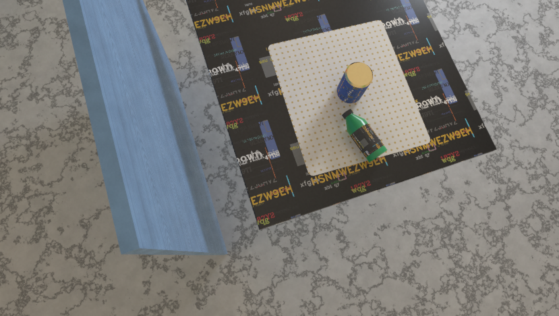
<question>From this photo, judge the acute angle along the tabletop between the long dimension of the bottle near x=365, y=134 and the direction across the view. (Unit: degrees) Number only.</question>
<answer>57</answer>
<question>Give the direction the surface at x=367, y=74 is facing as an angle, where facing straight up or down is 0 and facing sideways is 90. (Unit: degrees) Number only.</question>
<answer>0</answer>
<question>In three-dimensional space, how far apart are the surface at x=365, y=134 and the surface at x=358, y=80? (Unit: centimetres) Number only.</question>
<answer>14.1</answer>
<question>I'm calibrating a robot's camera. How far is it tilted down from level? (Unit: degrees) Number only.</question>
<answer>75</answer>
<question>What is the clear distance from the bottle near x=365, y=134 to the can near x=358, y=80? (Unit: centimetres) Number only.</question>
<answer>2.9</answer>
